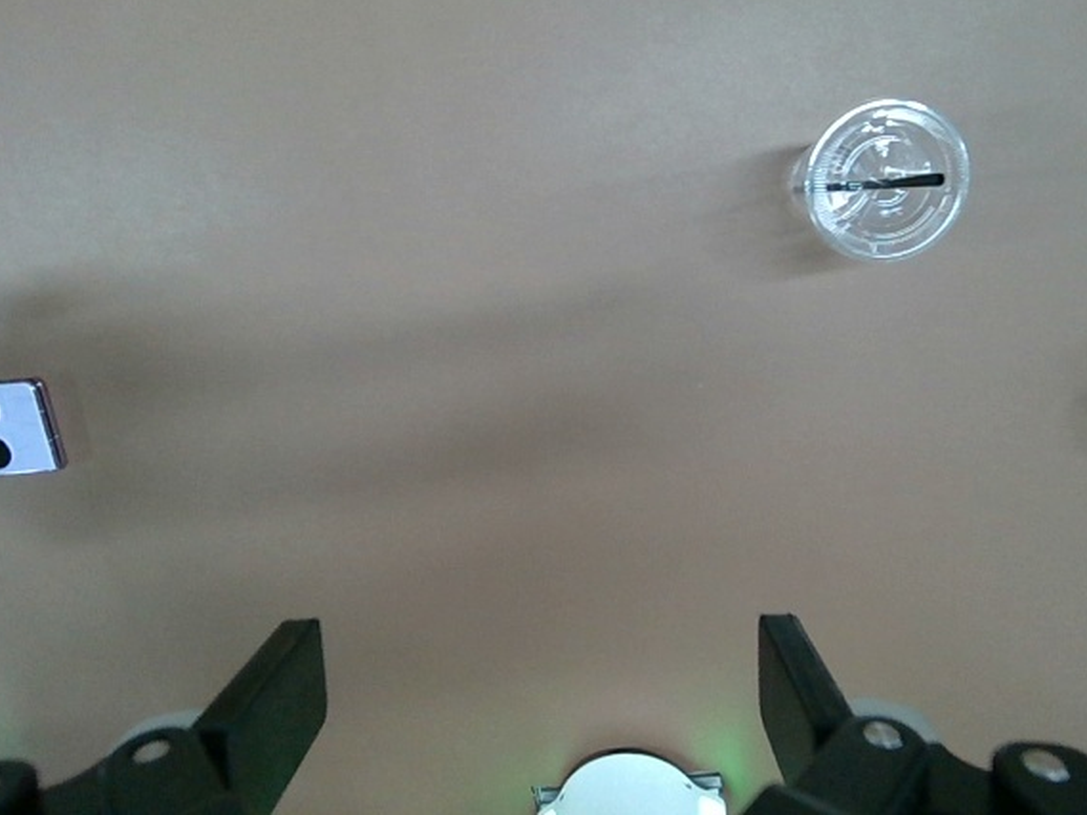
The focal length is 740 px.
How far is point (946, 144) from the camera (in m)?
0.442
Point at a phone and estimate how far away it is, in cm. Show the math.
Location: (16, 422)
Edge pixels: (14, 379), (21, 475)
Size in pixels = √((21 − 14)² + (475 − 379)²) = 96 px
True size ≈ 8.9 cm
Depth = focal length × true size ÷ size in pixels = 740 × 8.9 ÷ 96 = 68.6 cm
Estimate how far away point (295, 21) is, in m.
0.575
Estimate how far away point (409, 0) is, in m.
0.567
